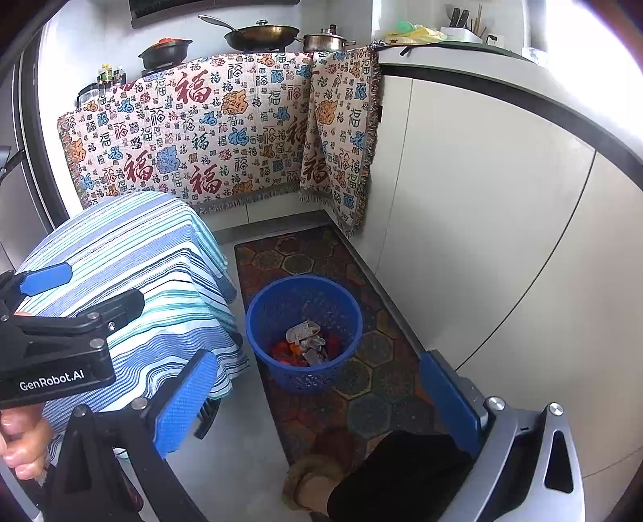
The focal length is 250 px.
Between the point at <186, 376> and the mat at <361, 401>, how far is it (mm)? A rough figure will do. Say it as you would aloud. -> six hundred forty-five millimetres
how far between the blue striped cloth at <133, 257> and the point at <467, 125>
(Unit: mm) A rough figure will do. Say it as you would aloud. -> six hundred forty millimetres
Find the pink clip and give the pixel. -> not in this picture
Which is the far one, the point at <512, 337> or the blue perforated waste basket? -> the blue perforated waste basket
